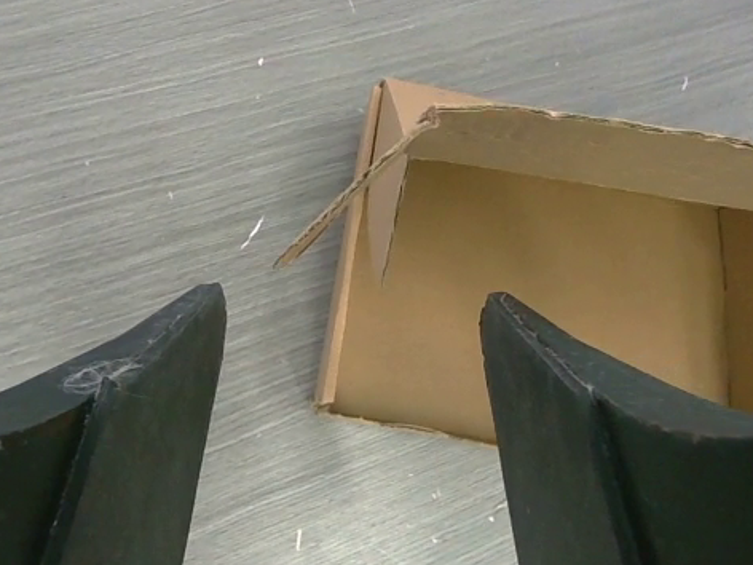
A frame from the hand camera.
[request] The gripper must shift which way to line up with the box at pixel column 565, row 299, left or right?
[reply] right
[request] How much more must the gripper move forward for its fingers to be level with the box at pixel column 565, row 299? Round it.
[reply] 13 cm
